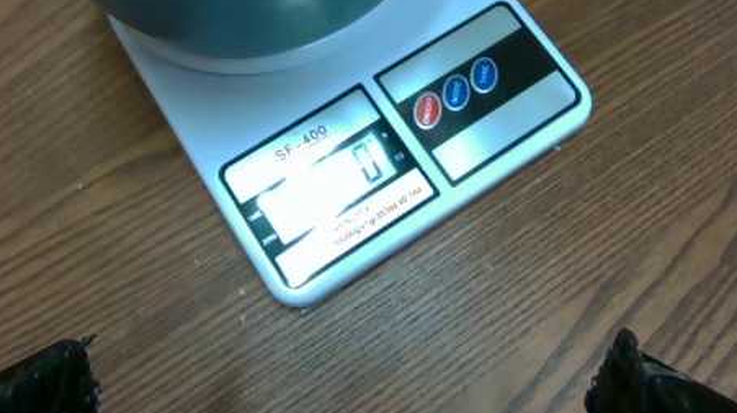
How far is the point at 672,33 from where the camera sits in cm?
24.3

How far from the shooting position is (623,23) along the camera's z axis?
24.5 centimetres

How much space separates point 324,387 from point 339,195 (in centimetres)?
7.2

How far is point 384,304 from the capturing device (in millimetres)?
207

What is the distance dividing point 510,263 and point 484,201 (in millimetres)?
27

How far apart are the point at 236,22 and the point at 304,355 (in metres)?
0.122

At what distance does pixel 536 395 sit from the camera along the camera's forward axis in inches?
7.70

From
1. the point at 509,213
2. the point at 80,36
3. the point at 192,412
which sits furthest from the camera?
the point at 80,36

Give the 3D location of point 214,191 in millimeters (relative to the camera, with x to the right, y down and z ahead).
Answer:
(-59, -6, 204)

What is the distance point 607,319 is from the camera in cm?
20.3

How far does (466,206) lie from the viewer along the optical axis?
0.219 m

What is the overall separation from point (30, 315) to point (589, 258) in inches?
8.76

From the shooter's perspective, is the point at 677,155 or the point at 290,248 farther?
the point at 677,155

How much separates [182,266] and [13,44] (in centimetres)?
14.8

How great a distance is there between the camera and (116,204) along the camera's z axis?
222 millimetres

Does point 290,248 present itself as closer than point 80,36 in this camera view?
Yes

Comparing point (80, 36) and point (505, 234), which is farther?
point (80, 36)

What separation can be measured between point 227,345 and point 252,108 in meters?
0.093

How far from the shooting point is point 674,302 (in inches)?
8.07

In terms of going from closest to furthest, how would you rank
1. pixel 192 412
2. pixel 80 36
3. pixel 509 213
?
pixel 192 412, pixel 509 213, pixel 80 36

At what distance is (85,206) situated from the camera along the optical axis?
22.2 cm

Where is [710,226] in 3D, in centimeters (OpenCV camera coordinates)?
(13.6, 0.8, 21.4)

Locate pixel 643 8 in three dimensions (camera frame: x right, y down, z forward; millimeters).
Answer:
(129, -93, 248)
